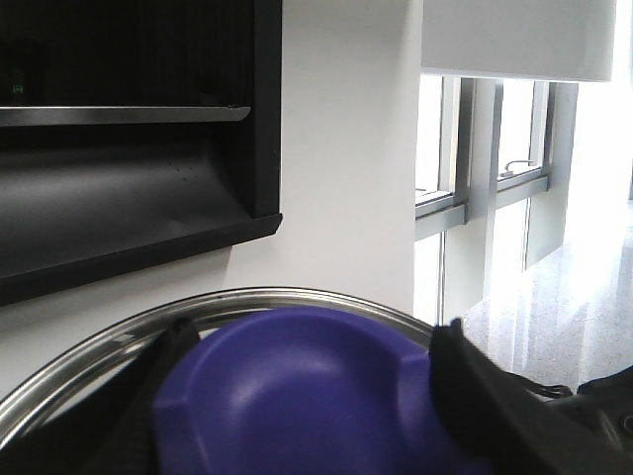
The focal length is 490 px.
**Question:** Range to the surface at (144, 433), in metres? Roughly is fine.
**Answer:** About 0.08 metres

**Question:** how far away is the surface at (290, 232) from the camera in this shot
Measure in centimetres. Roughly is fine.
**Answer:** About 60 centimetres

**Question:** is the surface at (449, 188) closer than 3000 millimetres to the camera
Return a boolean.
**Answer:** True

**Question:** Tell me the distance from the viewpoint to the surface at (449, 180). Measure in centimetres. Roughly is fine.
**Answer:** About 165 centimetres

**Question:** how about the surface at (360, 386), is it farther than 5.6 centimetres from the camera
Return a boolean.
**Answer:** True

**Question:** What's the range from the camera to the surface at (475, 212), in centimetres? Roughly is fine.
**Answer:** About 168 centimetres

